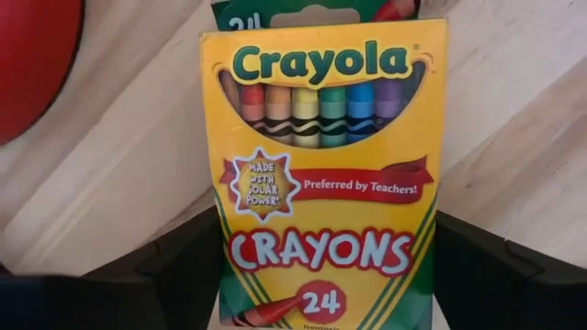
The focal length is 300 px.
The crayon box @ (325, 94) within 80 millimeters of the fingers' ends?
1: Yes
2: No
1

